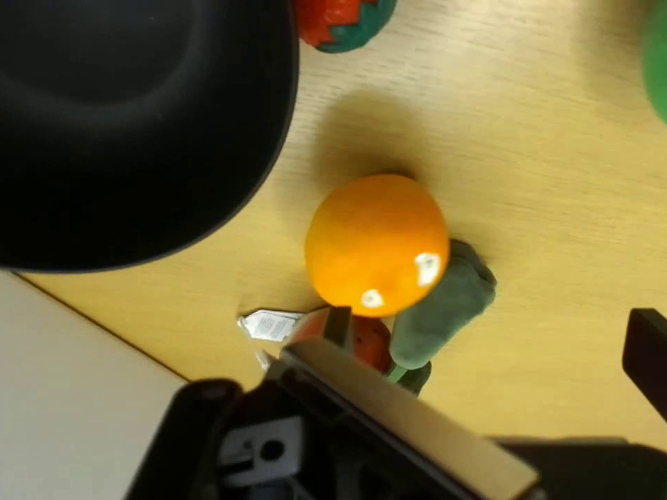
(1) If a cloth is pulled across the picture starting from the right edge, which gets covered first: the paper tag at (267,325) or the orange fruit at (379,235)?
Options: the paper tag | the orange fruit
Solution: the orange fruit
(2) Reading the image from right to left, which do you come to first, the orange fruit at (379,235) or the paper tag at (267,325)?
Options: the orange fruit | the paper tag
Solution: the orange fruit
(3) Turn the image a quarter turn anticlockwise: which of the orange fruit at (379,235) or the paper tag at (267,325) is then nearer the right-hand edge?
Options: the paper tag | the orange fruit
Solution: the paper tag
